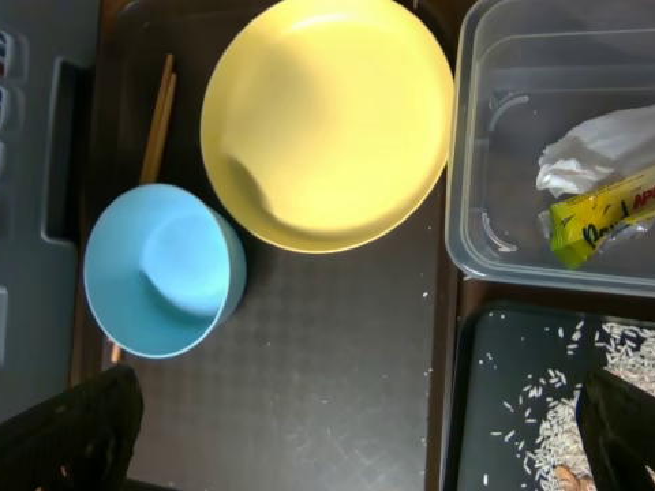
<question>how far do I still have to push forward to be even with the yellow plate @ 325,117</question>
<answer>26.2 cm.</answer>
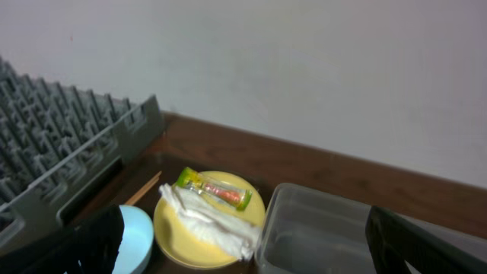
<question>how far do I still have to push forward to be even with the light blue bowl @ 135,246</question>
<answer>20.3 cm.</answer>
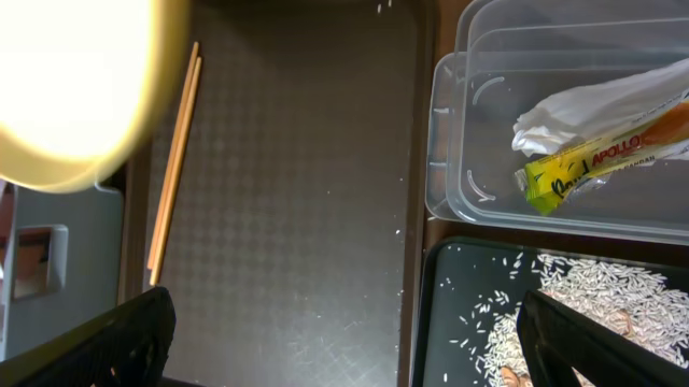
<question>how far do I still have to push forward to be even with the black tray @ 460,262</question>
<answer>16.8 cm.</answer>
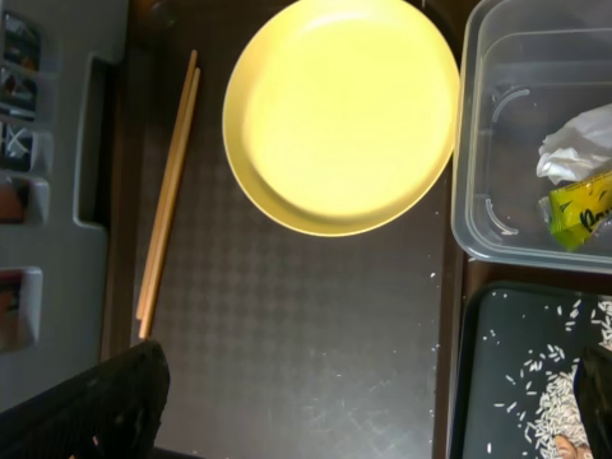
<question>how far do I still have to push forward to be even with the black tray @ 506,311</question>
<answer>16.8 cm.</answer>
